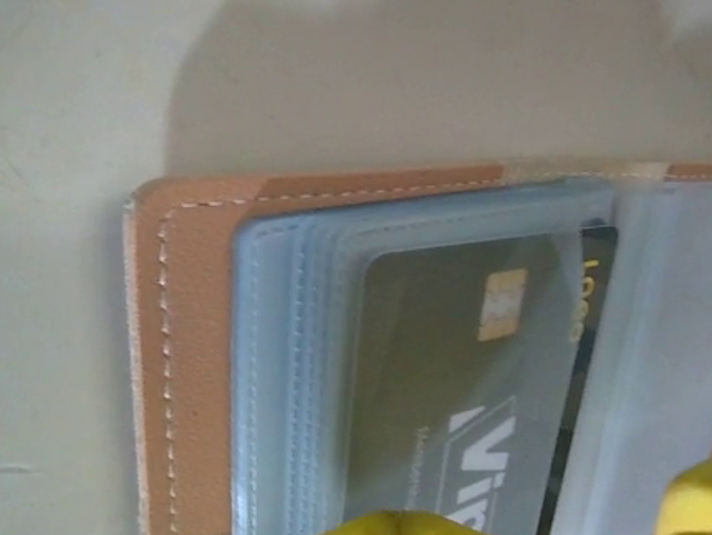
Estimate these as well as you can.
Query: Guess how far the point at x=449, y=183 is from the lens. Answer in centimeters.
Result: ~10.0 cm
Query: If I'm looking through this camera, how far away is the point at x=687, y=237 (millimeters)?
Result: ~127 mm
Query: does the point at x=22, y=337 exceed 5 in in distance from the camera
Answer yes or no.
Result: no
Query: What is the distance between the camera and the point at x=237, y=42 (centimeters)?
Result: ~7.7 cm
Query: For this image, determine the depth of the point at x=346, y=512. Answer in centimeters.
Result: ~9.4 cm
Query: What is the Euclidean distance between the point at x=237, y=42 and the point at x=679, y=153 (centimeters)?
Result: ~10.2 cm
